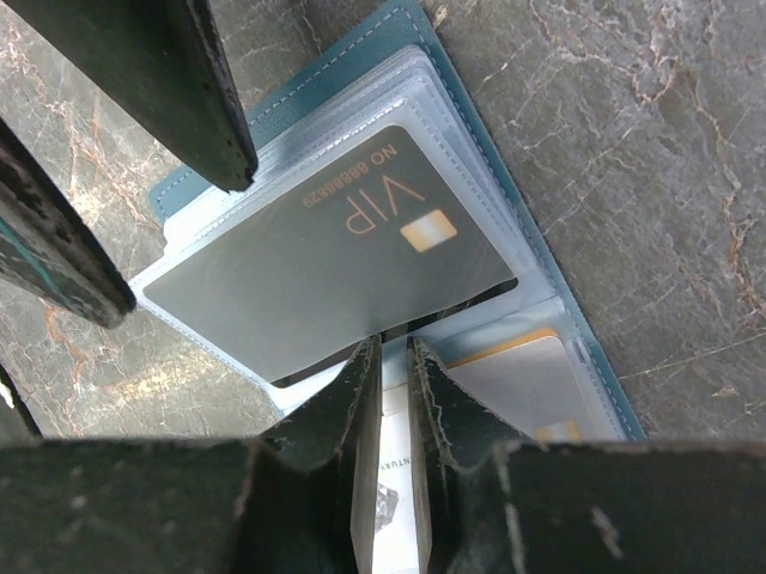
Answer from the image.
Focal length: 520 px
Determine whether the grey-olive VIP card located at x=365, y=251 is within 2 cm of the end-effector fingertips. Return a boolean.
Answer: False
